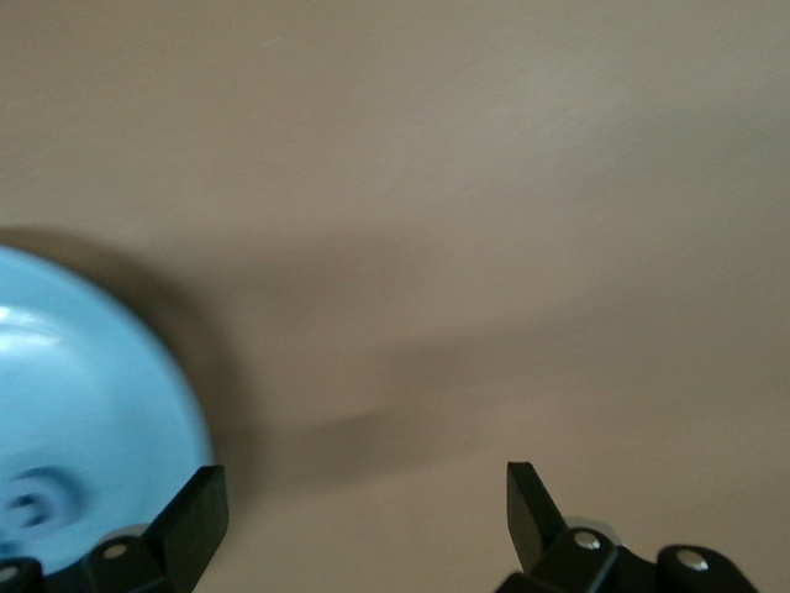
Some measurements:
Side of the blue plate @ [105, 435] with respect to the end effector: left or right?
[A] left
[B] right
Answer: A
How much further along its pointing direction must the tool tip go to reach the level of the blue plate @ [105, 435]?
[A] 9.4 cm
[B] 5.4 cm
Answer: B
